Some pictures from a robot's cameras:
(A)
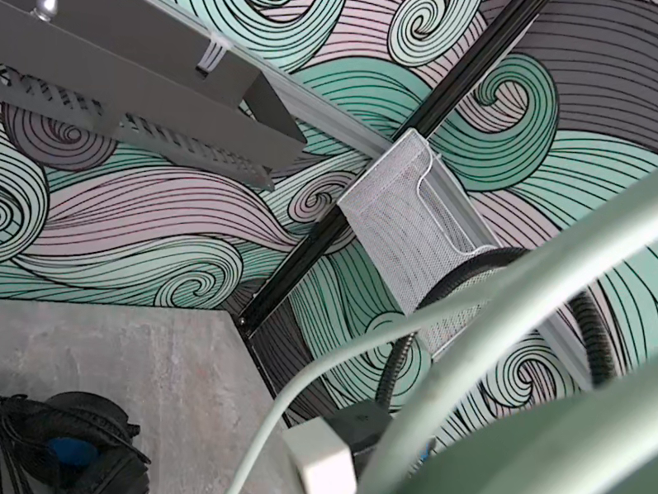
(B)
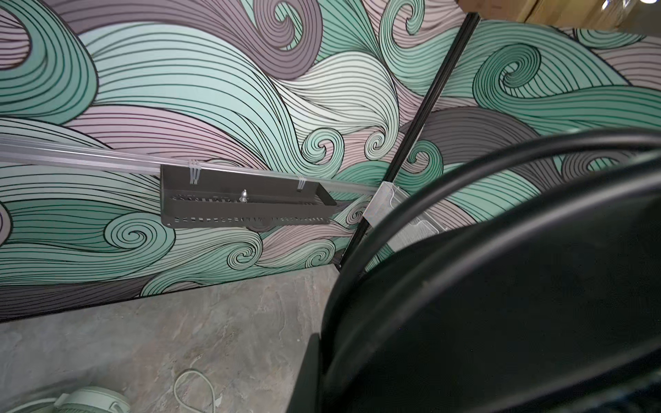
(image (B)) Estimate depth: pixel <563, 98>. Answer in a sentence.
The camera is 54.7 centimetres from pixel <563, 98>.
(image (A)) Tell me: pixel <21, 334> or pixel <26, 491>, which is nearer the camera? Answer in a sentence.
The nearer one is pixel <26, 491>.
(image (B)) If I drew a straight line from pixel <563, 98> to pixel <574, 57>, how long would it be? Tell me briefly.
Roughly 8.4 centimetres.
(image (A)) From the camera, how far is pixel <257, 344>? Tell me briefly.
Depth: 104.1 centimetres.
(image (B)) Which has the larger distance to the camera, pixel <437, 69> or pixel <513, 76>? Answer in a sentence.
Pixel <437, 69> is deeper.
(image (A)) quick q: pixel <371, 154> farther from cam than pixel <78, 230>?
yes
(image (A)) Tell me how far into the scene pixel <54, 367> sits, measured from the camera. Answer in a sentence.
It's about 66.4 centimetres away.
